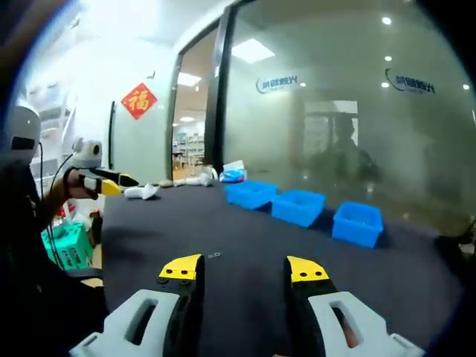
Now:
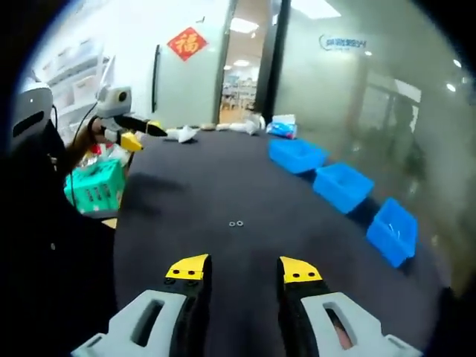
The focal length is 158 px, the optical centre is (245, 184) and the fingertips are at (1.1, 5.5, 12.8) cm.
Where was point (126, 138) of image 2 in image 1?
[106, 183]
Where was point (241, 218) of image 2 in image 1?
[218, 249]
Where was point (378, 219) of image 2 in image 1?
[339, 217]
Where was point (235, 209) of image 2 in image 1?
[210, 242]
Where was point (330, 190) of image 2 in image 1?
[288, 212]
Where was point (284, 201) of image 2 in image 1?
[250, 230]
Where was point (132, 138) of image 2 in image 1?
[112, 184]
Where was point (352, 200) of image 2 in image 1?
[310, 214]
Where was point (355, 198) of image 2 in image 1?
[313, 212]
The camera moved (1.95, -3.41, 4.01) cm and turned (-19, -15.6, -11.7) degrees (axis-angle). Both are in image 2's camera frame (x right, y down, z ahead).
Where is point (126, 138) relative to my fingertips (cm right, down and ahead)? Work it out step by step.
In image 1: (106, 183)
Lens distortion: too large to triangulate
Depth by eye ≈ 20.0 cm
Right of the camera ≈ -19.8 cm
Down from the camera ≈ -7.6 cm
From the fingertips = (right, down, depth) − fingertips = (-19.8, -7.6, 20.0) − (1.1, 5.5, 12.8) = (-20.9, -13.1, 7.2) cm
Would closing now pinch that exact spot? no
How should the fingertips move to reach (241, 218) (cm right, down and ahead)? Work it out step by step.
In image 1: (218, 249)
Lens distortion: too large to triangulate
Depth by eye ≈ 25.3 cm
Right of the camera ≈ -0.5 cm
Down from the camera ≈ 5.6 cm
From the fingertips = (right, down, depth) − fingertips = (-0.5, 5.6, 25.3) − (1.1, 5.5, 12.8) = (-1.6, 0.1, 12.5) cm
Would closing now pinch that exact spot? no
